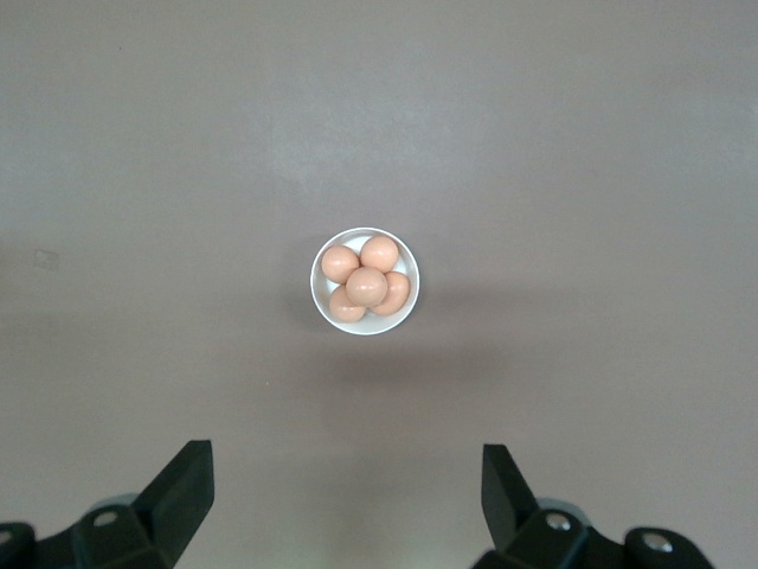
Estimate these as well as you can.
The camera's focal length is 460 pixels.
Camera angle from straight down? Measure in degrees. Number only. 10
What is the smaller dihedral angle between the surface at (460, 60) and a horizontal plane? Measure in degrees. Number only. 0
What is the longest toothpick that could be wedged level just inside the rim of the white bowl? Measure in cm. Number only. 10.9
